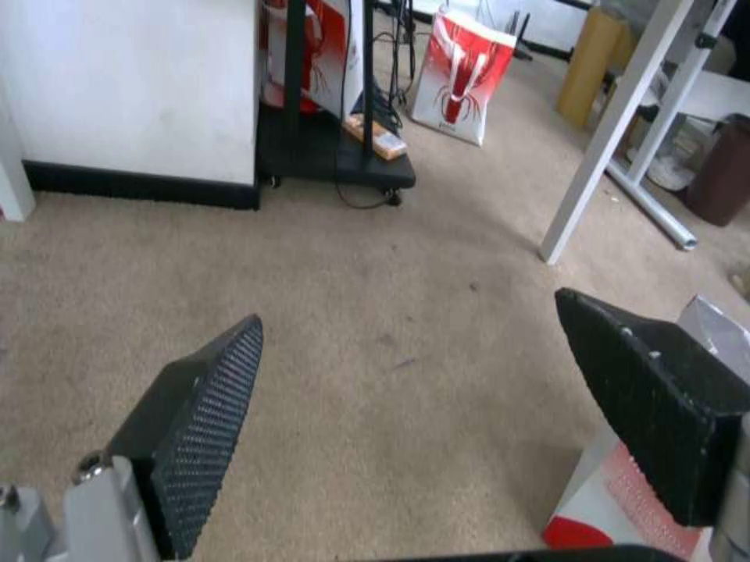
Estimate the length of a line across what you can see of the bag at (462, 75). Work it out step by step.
True size ≈ 27.0 cm
Edges: (422, 62), (495, 87)
Apparent size = √((495 - 422)² + (87 - 62)²) = 77 px
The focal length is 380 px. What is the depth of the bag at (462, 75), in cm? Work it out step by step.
Depth = focal length · true size / apparent size = 380 · 27.0 / 77 = 133.2 cm
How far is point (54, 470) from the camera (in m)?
0.473
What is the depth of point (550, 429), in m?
0.699
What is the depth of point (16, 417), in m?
0.501
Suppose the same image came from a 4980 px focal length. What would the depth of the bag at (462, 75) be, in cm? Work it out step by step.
Depth = focal length · true size / apparent size = 4980 · 27.0 / 77 = 1746.2 cm
